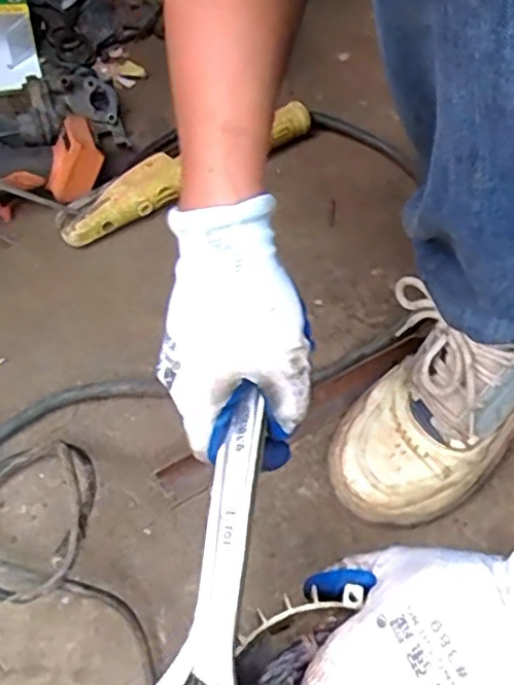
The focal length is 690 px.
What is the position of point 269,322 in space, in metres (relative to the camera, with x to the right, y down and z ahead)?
(0.006, -0.011, 0.353)

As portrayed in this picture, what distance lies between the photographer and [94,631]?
501 mm

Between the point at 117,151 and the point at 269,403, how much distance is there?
0.44 meters

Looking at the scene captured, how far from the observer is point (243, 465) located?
0.37 m

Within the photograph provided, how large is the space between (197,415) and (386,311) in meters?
0.32

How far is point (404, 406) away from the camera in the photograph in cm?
53.2

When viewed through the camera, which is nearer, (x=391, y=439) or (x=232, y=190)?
(x=232, y=190)

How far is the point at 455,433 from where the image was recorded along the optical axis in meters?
0.49

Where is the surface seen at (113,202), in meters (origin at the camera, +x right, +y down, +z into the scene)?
(-0.137, -0.136, 0.651)

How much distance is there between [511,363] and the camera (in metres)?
0.47

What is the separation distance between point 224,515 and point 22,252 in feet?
1.33

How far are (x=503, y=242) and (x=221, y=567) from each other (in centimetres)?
20.5

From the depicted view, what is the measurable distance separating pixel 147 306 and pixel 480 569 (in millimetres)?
382

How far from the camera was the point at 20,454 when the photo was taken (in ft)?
1.81

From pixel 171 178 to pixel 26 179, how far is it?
137mm

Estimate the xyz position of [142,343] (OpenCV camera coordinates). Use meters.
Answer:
(-0.101, -0.001, 0.615)

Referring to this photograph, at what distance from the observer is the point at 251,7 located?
34.5 centimetres

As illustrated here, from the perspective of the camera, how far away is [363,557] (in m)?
0.39

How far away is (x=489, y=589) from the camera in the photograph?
0.34 m

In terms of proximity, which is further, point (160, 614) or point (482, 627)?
point (160, 614)

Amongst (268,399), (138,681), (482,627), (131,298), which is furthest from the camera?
(131,298)

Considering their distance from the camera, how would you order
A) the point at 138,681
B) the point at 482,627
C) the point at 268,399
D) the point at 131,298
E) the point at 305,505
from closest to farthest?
the point at 482,627 < the point at 268,399 < the point at 138,681 < the point at 305,505 < the point at 131,298

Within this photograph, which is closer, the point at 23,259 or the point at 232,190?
the point at 232,190
